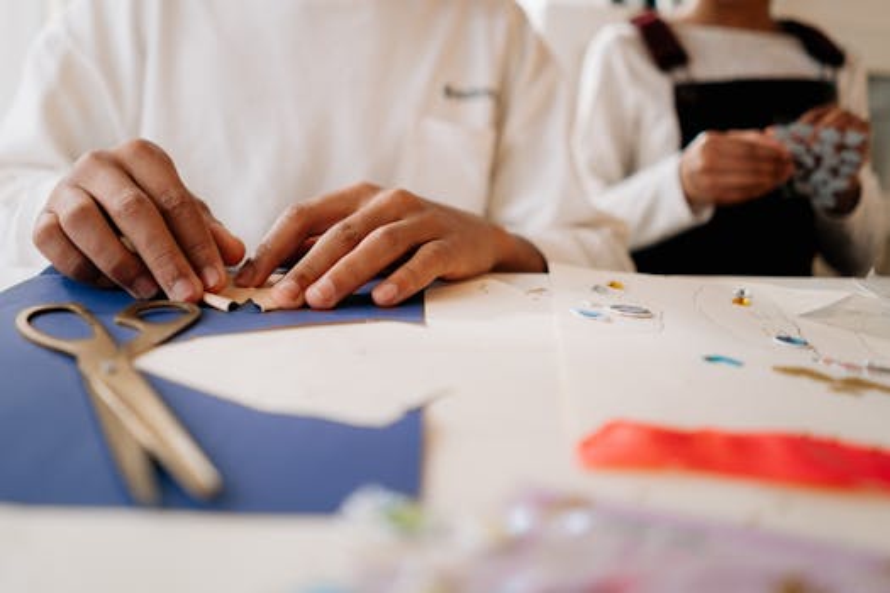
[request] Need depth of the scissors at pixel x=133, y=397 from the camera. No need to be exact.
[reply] Approximately 473 mm.
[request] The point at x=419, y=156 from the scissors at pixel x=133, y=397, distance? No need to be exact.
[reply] Around 543 mm, point to point.
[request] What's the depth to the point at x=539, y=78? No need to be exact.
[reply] It's about 1001 mm away.
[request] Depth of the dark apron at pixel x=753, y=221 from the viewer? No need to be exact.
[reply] Around 1192 mm.
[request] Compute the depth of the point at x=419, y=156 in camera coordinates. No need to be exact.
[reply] 960 mm from the camera.
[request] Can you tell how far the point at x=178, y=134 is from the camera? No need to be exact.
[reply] About 912 mm from the camera.
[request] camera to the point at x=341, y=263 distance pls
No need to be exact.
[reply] 646 mm.
